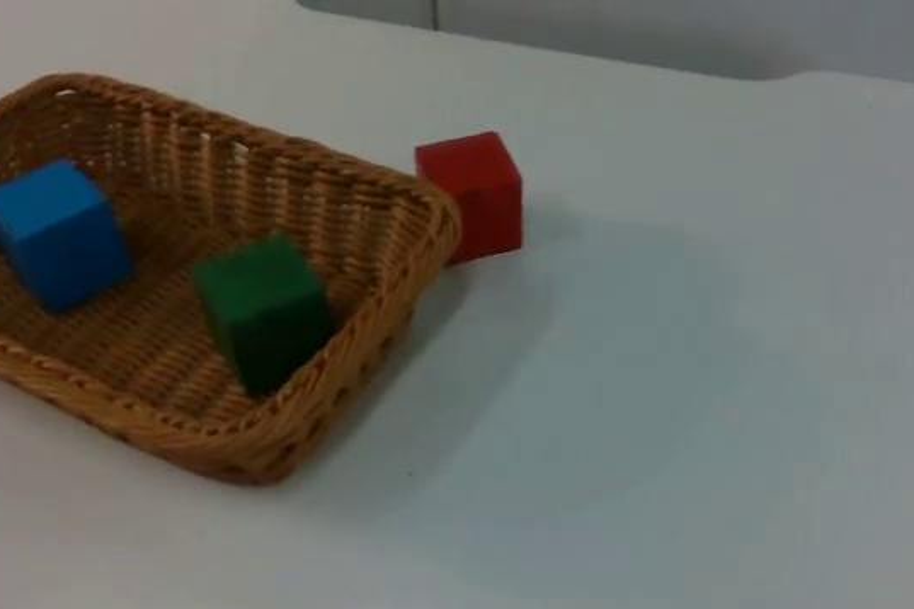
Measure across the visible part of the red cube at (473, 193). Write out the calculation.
Physical size ≈ 6.5 cm
Edge pixels: (460, 138), (488, 254)
Size in pixels = √((488 − 460)² + (254 − 138)²) = 119 px
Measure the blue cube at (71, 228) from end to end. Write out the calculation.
Physical size ≈ 5.7 cm
Edge pixels: (10, 259), (112, 208)
Size in pixels = √((112 − 10)² + (259 − 208)²) = 114 px
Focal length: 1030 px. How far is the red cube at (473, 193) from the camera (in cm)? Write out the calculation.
Distance from the camera = focal length × physical size / size in pixels = 1030 × 6.5 / 119 = 56.3 cm
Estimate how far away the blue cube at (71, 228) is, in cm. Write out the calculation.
Distance from the camera = focal length × physical size / size in pixels = 1030 × 5.7 / 114 = 51.5 cm
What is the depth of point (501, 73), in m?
0.721
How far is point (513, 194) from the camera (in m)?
0.567
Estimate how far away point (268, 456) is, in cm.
46.3
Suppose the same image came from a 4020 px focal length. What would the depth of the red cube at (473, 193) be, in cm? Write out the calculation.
Distance from the camera = focal length × physical size / size in pixels = 4020 × 6.5 / 119 = 219.6 cm
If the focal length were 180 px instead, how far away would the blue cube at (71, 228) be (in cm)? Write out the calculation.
Distance from the camera = focal length × physical size / size in pixels = 180 × 5.7 / 114 = 9.0 cm
